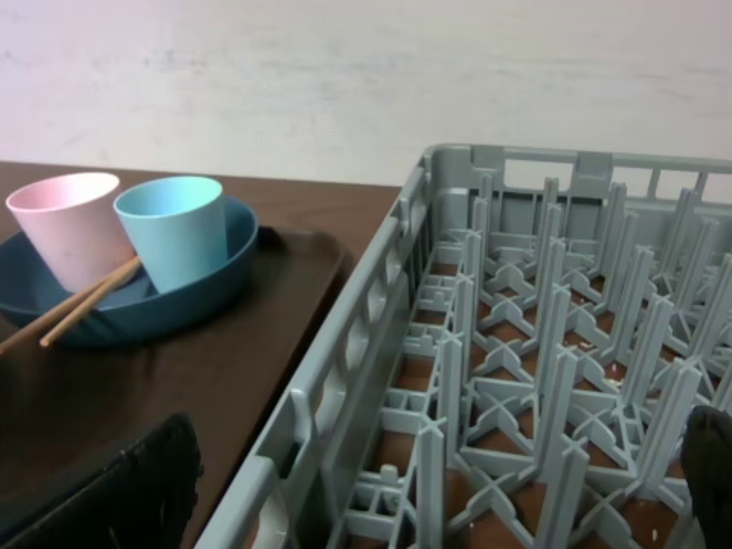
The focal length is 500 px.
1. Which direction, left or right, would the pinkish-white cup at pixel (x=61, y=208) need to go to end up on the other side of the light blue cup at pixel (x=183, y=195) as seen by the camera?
Right
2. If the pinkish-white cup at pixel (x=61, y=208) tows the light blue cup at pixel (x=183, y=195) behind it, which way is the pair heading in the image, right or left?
Left
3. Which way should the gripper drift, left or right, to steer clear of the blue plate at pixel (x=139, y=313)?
Right
